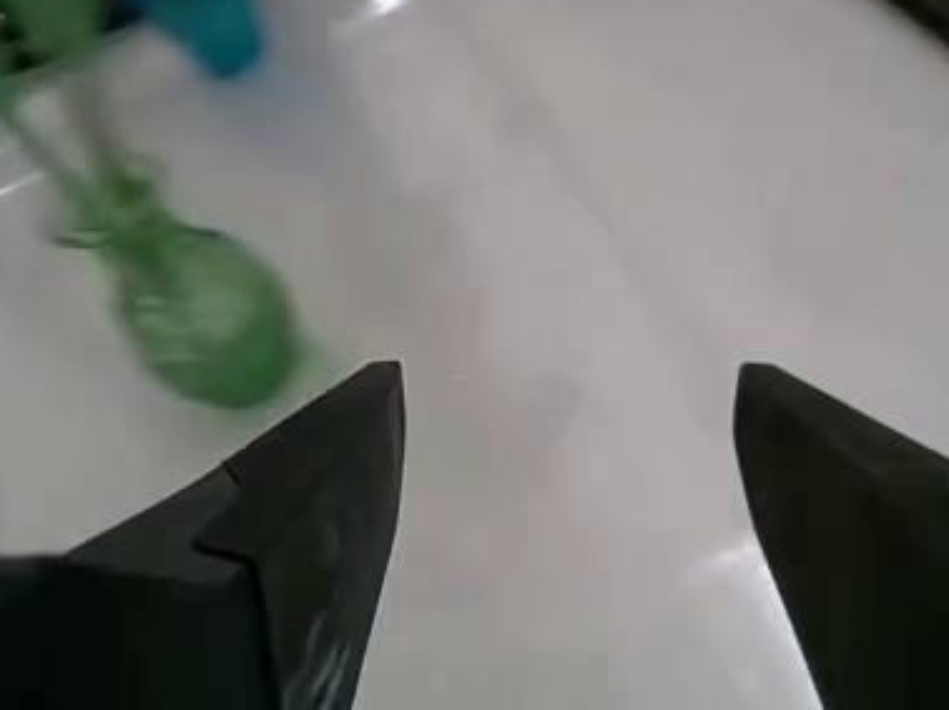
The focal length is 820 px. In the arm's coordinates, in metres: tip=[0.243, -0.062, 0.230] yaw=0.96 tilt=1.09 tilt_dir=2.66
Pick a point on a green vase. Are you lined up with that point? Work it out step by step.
Green vase: at (199, 294)
Where the gripper would land, going straight down: below the image
Error right in the image ≈ -0.187 m
Error up in the image ≈ 0.173 m
Image right, in the arm's axes = (cos(yaw), sin(yaw)) = (cos(0.96), sin(0.96)) = (0.574, 0.819)
Image up, in the arm's axes = (-sin(yaw), cos(yaw)) = (-0.819, 0.574)
Move = error right × image right + error up × image up = -0.187 × (0.574, 0.819) + 0.173 × (-0.819, 0.574) = (-0.249, -0.054) m
New position = tip + move = (0.243, -0.062) + (-0.249, -0.054) = (-0.006, -0.116) m
Distance to move = √((-0.249)² + (-0.054)²) = 0.255 m
Lined up (within 0.02 m)? 0.255 ≥ 0.02, so no
